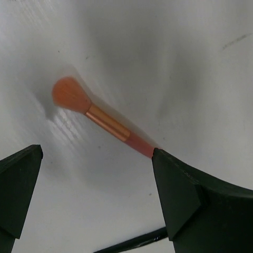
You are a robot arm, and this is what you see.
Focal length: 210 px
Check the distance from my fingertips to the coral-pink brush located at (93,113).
3 cm
